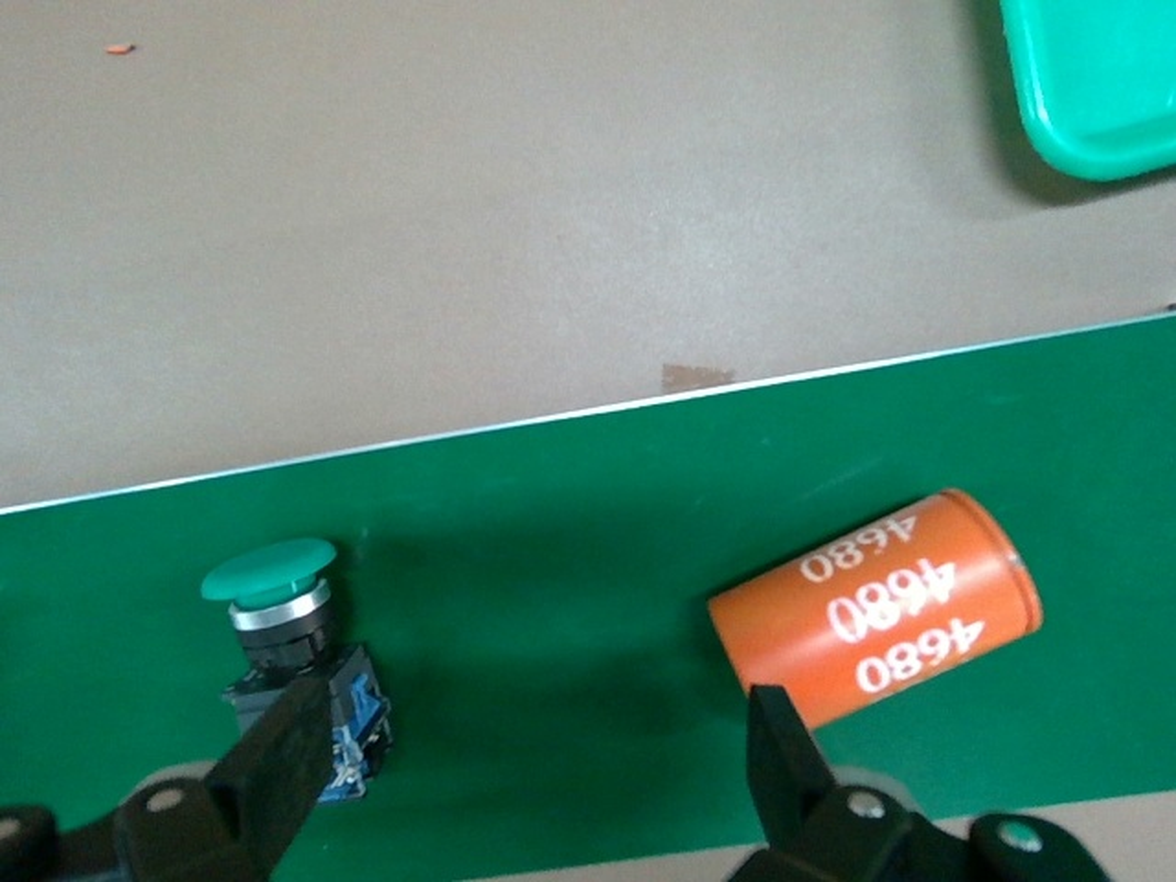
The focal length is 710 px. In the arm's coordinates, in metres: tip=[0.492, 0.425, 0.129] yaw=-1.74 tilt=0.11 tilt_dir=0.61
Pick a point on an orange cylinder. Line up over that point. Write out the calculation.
Orange cylinder: pixel (925, 588)
Going straight down, the gripper lands at: (572, 621)
Error right in the image ~ 0.101 m
Error up in the image ~ 0.017 m
Image right, in the arm's axes = (cos(yaw), sin(yaw)) = (cos(-1.74), sin(-1.74)) = (-0.168, -0.986)
Image up, in the arm's axes = (-sin(yaw), cos(yaw)) = (0.986, -0.168)
Move = error right * image right + error up * image up = 0.101 * (-0.168, -0.986) + 0.017 * (0.986, -0.168) = (0.000, -0.102) m
New position = tip + move = (0.492, 0.425) + (0.000, -0.102) = (0.492, 0.323) m
Distance to move = sqrt(0.000**2 + (-0.102)**2) = 0.102 m
Lined up to begin with (within 0.02 m)? 0.102 >= 0.02, so no
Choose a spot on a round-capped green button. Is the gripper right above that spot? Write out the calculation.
Round-capped green button: pixel (263, 577)
Going straight down, the gripper lands at: (572, 621)
Error right in the image ~ -0.092 m
Error up in the image ~ 0.018 m
Image right, in the arm's axes = (cos(yaw), sin(yaw)) = (cos(-1.74), sin(-1.74)) = (-0.168, -0.986)
Image up, in the arm's axes = (-sin(yaw), cos(yaw)) = (0.986, -0.168)
Move = error right * image right + error up * image up = -0.092 * (-0.168, -0.986) + 0.018 * (0.986, -0.168) = (0.033, 0.088) m
New position = tip + move = (0.492, 0.425) + (0.033, 0.088) = (0.525, 0.513) m
Distance to move = sqrt(0.033**2 + 0.088**2) = 0.094 m
Lined up (within 0.02 m)? 0.094 >= 0.02, so no
